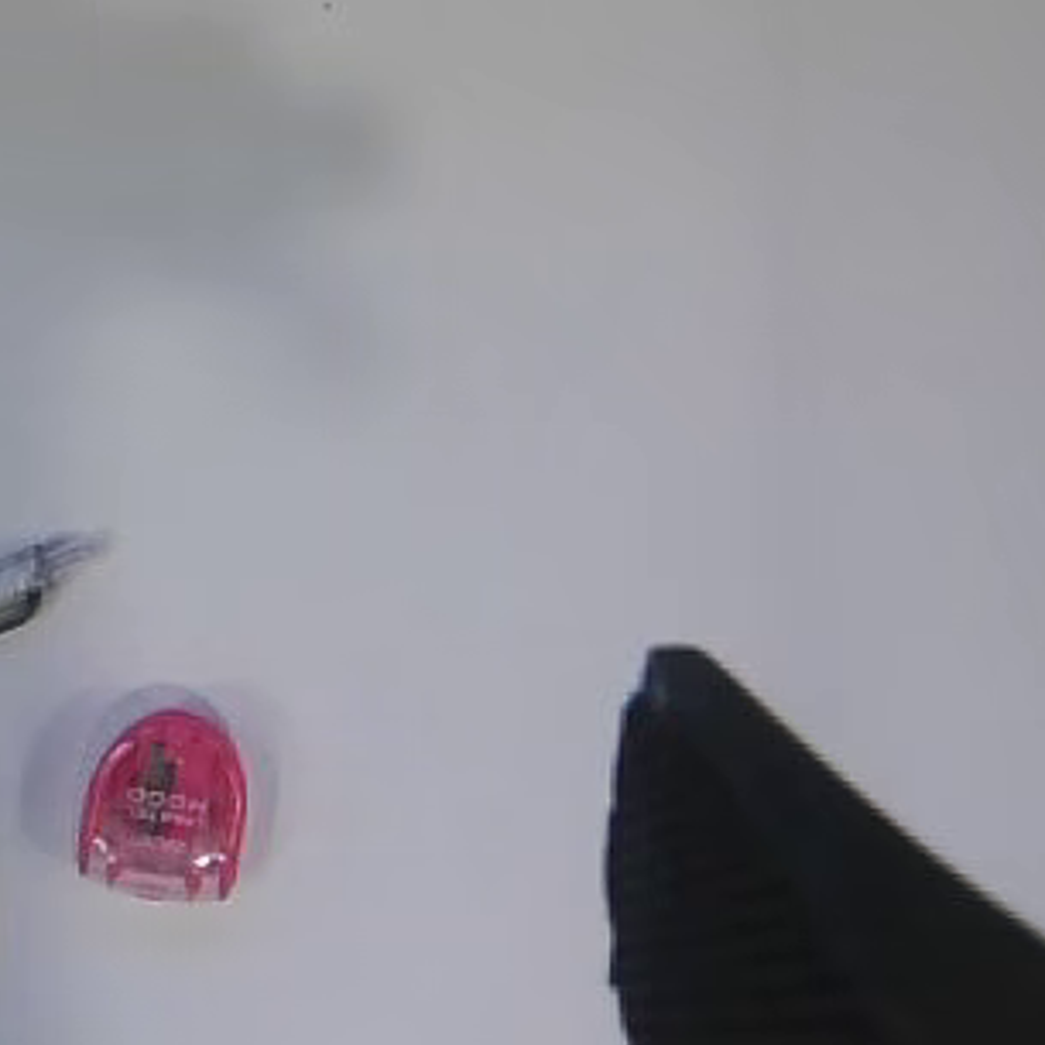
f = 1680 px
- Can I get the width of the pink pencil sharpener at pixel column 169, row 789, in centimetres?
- 3.6 centimetres
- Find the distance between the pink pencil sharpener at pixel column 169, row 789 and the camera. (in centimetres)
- 37.8 centimetres
